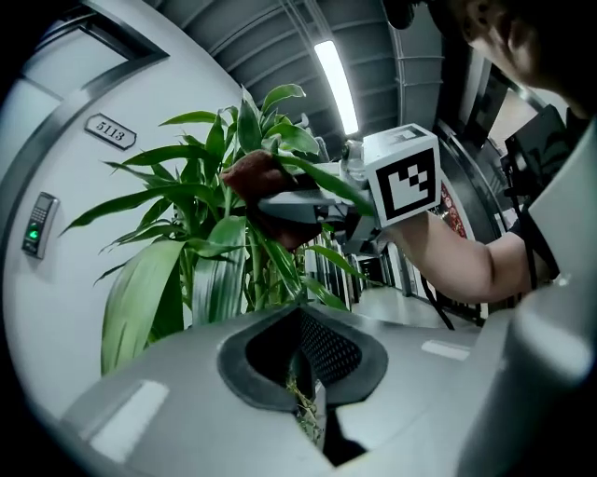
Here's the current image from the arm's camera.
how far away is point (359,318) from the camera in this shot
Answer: 7.4 cm
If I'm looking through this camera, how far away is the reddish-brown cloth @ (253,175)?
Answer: 13.7 cm
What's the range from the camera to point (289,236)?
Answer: 16.9 cm
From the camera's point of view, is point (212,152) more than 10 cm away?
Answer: yep
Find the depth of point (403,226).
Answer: 14.1 cm
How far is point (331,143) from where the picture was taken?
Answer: 193.9 cm
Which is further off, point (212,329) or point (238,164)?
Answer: point (238,164)
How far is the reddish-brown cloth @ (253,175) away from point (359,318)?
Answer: 15.4 cm
